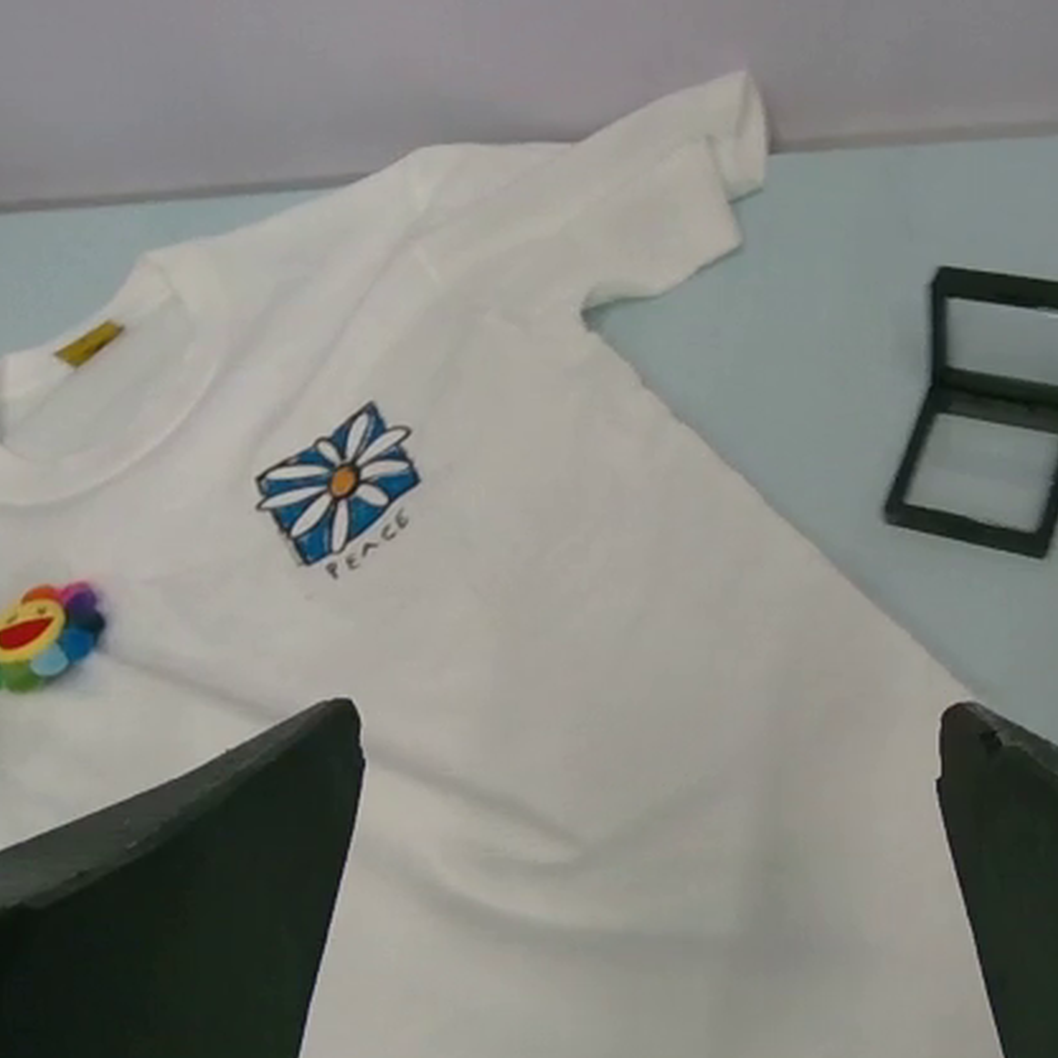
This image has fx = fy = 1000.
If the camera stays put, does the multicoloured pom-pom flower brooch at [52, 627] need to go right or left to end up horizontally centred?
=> right
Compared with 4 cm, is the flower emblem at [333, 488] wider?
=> yes
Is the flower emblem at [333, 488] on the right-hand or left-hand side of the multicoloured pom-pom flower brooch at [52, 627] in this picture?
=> right
